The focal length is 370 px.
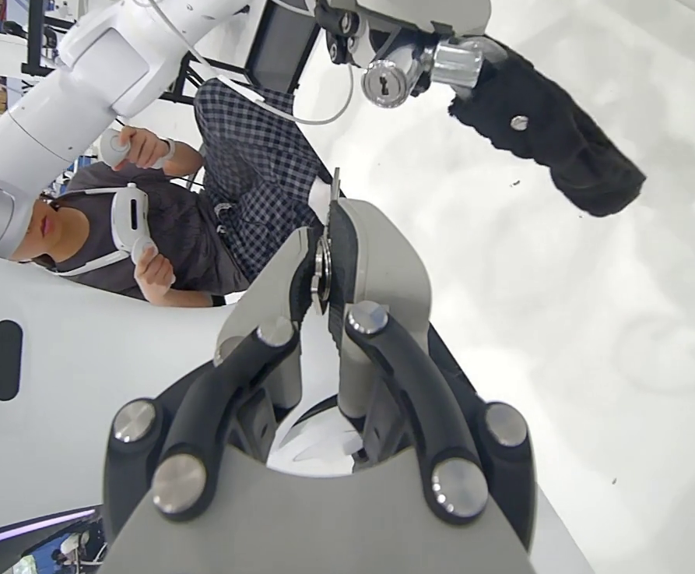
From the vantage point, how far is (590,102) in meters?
0.353

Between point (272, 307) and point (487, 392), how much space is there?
0.453 m

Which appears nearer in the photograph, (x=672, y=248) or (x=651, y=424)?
(x=672, y=248)

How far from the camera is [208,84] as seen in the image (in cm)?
76.3

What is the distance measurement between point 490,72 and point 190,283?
0.875m

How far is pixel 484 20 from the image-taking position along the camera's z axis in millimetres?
132

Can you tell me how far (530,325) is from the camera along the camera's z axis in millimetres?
435

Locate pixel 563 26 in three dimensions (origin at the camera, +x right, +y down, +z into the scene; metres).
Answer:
(0.234, -0.277, 0.355)

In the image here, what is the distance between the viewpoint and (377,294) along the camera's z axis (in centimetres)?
10.1

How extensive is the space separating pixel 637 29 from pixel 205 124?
81.6cm

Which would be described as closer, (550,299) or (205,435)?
(205,435)

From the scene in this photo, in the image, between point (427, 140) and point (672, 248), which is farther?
point (427, 140)

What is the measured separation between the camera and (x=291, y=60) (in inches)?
40.69

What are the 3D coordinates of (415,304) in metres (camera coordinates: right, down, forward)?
(0.018, 0.004, 0.102)

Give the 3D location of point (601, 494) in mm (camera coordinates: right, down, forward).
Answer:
(258, 211, 401)

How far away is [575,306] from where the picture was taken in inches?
15.62

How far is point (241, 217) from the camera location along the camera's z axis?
92.4 centimetres

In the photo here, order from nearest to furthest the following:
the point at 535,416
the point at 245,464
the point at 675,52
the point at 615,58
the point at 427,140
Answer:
the point at 245,464 < the point at 675,52 < the point at 615,58 < the point at 535,416 < the point at 427,140

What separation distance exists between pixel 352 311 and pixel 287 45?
1.226m

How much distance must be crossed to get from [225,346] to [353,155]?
1.906 ft

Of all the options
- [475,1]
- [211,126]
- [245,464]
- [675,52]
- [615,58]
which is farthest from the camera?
[211,126]

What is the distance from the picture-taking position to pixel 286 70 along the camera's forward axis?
1.057 metres

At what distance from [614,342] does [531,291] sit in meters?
0.092
